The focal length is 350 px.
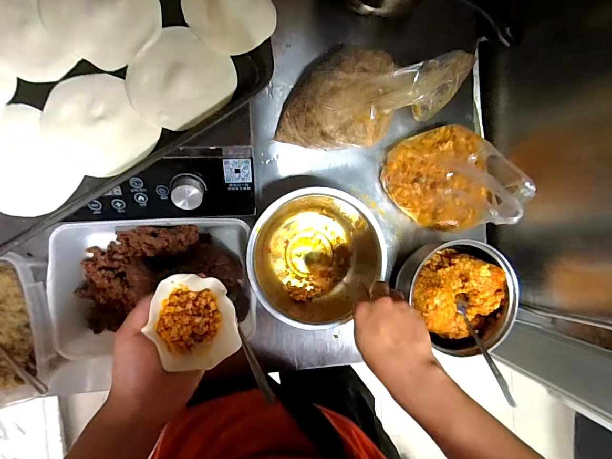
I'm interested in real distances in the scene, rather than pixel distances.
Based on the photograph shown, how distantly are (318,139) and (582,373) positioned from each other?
895 millimetres

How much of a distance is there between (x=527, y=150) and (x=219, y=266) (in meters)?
0.548

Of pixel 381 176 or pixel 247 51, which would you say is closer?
pixel 247 51

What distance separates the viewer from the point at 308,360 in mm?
623

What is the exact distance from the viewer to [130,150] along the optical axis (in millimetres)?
386

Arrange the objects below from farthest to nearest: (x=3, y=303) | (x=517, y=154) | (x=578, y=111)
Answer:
(x=517, y=154) → (x=578, y=111) → (x=3, y=303)

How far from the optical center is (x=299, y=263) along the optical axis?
2.019ft

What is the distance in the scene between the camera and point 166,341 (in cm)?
36.7

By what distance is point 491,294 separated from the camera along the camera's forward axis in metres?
0.581

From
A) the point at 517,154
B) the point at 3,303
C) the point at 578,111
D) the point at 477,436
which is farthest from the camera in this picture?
the point at 517,154

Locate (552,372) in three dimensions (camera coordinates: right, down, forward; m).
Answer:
(0.679, 0.392, 0.974)

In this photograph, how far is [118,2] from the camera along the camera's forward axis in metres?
0.386

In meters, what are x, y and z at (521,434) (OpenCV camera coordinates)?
(0.941, 0.893, 1.543)

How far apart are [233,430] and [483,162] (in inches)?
21.58

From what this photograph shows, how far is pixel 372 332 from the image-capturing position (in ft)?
1.334

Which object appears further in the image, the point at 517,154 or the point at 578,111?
the point at 517,154

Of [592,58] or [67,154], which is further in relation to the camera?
[592,58]

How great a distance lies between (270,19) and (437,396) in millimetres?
433

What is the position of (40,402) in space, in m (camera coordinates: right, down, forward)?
(-0.694, 0.454, 0.930)

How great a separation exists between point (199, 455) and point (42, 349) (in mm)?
256

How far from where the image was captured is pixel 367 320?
41.4cm

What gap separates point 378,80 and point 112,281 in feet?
1.597

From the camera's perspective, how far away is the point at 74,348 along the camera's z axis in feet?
1.664
